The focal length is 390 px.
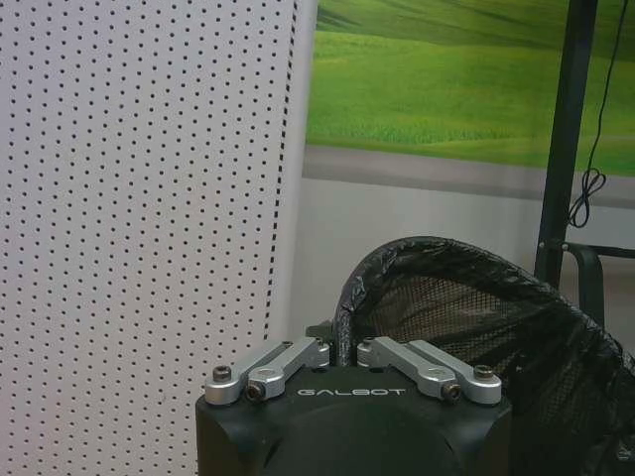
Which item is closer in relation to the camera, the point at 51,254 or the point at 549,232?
the point at 51,254

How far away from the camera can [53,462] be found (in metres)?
0.464

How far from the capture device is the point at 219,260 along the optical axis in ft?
1.520

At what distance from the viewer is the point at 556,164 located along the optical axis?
88.8cm

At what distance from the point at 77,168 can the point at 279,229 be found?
0.795 ft

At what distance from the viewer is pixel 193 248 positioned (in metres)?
0.460

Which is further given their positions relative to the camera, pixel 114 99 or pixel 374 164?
pixel 374 164

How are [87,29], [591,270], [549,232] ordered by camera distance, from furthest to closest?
1. [549,232]
2. [591,270]
3. [87,29]

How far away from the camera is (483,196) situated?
1.014m

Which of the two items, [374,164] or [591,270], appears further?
[374,164]

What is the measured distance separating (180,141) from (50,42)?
0.178m

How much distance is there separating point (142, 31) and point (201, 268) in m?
0.282

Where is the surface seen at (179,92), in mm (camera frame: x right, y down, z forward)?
(-163, -174, 447)

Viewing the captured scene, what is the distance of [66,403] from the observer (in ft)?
1.510

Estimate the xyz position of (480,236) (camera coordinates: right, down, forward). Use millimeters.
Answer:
(424, -17, 1021)

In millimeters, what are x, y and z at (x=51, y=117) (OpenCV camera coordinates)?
(-307, -143, 438)

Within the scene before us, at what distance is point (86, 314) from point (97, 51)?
12.02 inches

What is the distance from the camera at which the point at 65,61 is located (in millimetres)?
436

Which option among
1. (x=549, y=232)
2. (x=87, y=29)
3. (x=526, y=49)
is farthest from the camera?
(x=526, y=49)

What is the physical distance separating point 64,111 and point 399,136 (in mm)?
750

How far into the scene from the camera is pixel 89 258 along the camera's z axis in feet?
1.482

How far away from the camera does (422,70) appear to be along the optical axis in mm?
982

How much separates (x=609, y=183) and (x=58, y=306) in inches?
49.37
